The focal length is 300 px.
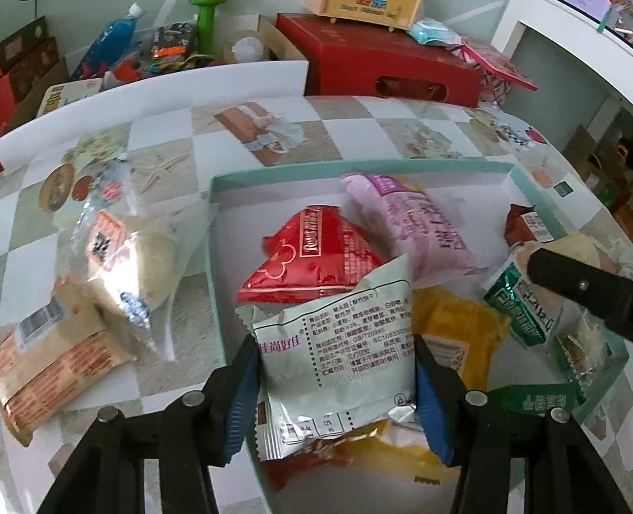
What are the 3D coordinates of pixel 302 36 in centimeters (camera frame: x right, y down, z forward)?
(-2.6, -33.8, 37.5)

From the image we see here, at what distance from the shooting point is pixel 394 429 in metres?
0.102

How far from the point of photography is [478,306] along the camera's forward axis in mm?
141

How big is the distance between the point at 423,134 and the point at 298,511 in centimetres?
34.4

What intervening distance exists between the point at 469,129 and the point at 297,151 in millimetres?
242

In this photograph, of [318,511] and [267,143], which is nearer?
[318,511]

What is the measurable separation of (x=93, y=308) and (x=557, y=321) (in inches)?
11.73

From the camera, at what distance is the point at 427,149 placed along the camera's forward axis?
11.20 inches

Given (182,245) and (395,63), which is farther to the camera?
(395,63)

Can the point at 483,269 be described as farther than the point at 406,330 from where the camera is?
Yes

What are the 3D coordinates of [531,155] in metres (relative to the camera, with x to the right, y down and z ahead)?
(0.292, -0.142, 0.320)

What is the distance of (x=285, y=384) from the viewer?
10.4cm

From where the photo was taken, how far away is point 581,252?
0.127 m

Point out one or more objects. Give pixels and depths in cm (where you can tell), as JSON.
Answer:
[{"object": "shallow teal-rimmed tray", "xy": [283, 177], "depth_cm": 20.0}, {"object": "pale green-white snack pack", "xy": [338, 359], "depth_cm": 10.2}, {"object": "orange-brown pack", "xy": [52, 369]}, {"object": "red pack", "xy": [313, 255], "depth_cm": 13.4}, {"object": "white shelf", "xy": [604, 53]}, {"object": "yellow pack", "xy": [461, 334], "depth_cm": 12.5}]

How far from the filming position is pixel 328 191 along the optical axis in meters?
0.220

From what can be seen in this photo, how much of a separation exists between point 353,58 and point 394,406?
42.0cm

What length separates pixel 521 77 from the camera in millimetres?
462

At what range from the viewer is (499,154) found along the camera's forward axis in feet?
1.030
